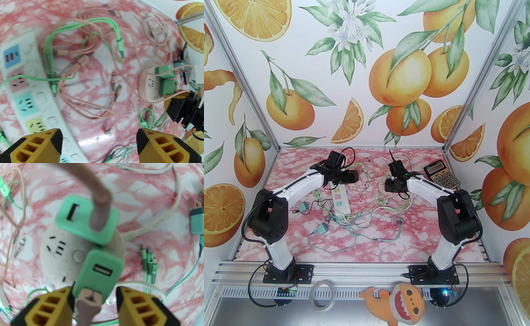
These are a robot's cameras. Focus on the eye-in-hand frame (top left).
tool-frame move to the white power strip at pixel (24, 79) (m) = 0.108 left, then 0.024 up, then 0.066 forward
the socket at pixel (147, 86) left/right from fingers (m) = 0.125 right
